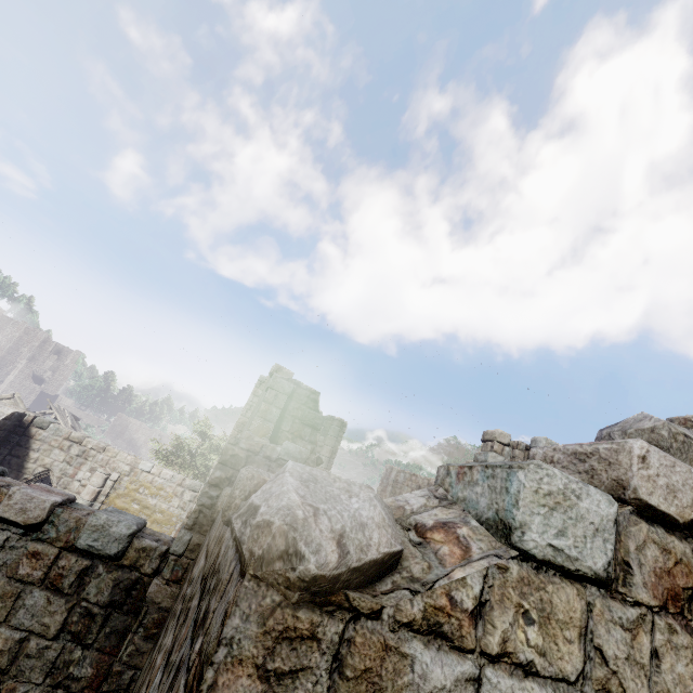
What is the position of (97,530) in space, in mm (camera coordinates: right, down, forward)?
(-3628, 2679, 5059)

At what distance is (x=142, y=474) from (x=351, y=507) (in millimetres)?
19549

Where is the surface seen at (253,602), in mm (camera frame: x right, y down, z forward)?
(-351, 972, 1315)

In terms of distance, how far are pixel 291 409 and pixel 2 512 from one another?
676cm

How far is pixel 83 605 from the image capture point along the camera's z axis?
482cm

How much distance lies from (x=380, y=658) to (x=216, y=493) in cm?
469

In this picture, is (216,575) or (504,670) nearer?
(504,670)

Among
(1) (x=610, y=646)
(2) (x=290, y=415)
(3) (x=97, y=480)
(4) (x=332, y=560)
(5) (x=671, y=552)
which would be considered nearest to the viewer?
(4) (x=332, y=560)

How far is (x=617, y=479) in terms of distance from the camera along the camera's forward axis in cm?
222

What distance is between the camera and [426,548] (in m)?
1.84

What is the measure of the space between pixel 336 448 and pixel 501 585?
19723 mm

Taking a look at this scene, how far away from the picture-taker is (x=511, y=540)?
179cm

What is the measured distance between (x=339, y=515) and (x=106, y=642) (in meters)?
5.68

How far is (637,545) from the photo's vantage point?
2.03 metres

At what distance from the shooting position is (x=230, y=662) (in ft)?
4.07

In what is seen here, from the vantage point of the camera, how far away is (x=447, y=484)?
8.00 feet

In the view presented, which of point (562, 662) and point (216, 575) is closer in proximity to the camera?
point (562, 662)

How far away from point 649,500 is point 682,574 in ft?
1.55

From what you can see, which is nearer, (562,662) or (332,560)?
(332,560)

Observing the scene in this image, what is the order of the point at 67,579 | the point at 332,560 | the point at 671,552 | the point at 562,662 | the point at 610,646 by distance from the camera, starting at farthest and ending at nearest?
1. the point at 67,579
2. the point at 671,552
3. the point at 610,646
4. the point at 562,662
5. the point at 332,560

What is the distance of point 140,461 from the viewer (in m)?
17.5

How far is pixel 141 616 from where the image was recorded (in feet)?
15.5

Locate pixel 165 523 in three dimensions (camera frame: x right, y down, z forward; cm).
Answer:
(-893, 872, 1706)
